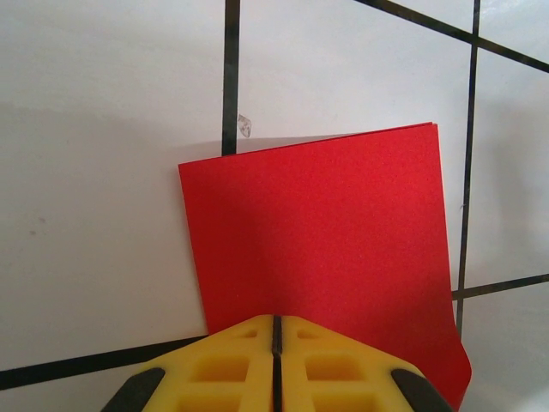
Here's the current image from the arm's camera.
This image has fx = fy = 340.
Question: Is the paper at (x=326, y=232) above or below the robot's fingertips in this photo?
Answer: above

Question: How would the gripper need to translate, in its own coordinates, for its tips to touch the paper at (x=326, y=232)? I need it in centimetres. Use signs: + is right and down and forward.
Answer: (1.4, -2.1, 1.9)

